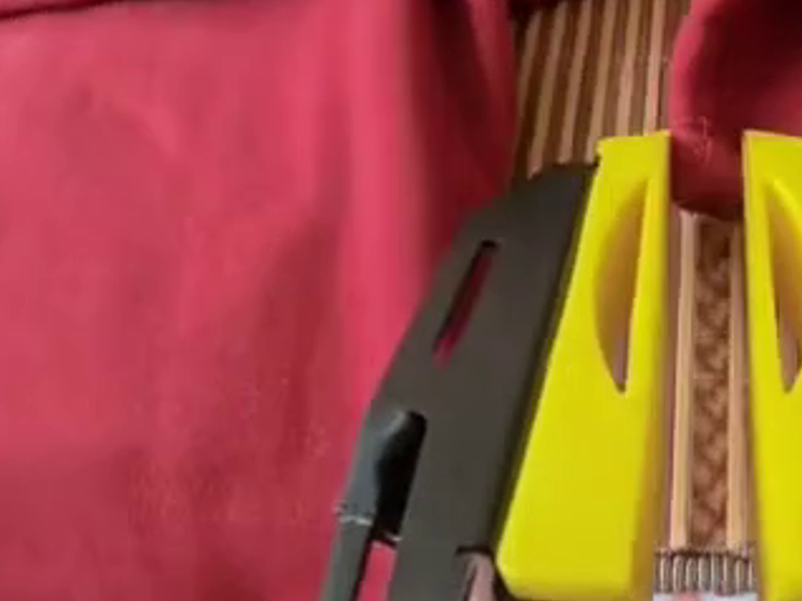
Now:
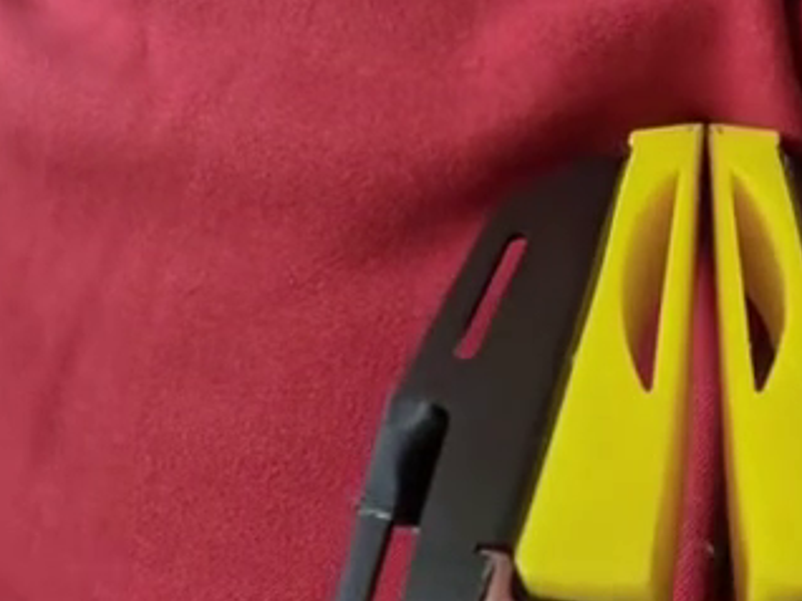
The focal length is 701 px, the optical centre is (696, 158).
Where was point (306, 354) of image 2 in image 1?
[201, 77]
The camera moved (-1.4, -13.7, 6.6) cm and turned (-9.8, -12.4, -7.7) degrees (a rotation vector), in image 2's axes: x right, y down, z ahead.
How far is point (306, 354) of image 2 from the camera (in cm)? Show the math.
Match in image 1: (201, 77)
Lens distortion: too large to triangulate
Depth by eye ≈ 16.4 cm
